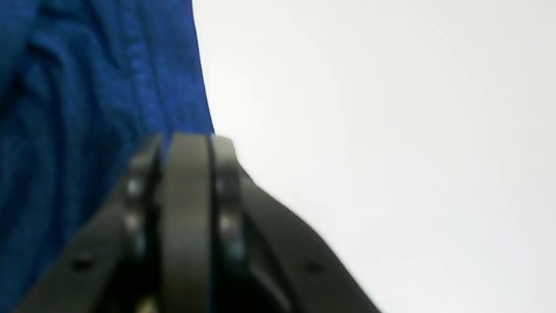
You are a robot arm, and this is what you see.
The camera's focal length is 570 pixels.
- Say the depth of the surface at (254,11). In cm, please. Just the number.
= 19.6
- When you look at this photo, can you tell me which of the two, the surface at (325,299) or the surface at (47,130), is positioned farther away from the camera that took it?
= surface at (47,130)
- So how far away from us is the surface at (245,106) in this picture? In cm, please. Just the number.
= 19.1
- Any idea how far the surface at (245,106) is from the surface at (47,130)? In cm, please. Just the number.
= 6.4
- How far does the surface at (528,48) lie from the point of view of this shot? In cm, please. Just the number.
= 20.2
